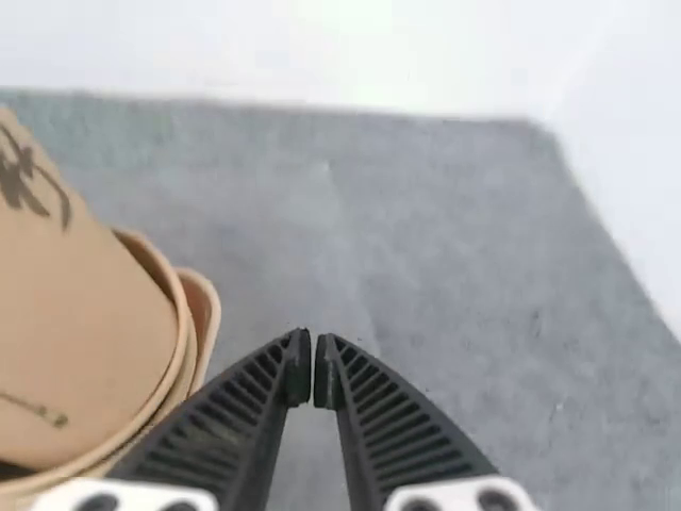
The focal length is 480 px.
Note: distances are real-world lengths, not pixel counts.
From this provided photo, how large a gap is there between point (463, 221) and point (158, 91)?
310mm

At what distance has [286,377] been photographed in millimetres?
115

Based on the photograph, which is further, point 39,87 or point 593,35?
point 593,35

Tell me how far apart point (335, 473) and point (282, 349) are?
204 mm

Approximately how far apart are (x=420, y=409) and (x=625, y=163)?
1.691 feet

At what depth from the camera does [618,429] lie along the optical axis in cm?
36.0

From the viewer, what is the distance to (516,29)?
1.690ft

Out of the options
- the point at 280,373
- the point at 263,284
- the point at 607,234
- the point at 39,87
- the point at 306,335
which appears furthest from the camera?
the point at 607,234

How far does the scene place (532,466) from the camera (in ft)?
1.071

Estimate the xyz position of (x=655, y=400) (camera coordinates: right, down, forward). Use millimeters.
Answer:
(244, 116, 385)

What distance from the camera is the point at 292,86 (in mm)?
490

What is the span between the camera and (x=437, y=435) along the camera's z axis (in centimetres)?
8.9

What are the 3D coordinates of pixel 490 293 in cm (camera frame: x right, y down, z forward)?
(11.8, 3.2, 40.8)

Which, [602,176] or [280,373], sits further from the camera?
[602,176]

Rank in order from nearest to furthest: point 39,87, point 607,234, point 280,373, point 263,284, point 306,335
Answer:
point 280,373 → point 306,335 → point 263,284 → point 39,87 → point 607,234

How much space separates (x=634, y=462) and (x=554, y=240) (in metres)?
0.206

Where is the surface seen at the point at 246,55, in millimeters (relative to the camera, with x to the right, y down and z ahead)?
(-97, -187, 451)

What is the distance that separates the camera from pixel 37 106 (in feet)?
1.312

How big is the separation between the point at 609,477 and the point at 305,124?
0.392 meters

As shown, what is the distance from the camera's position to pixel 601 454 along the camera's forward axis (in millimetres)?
345

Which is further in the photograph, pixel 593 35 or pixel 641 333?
pixel 593 35

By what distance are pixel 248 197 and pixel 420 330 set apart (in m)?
0.178

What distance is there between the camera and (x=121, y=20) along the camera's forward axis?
1.292ft
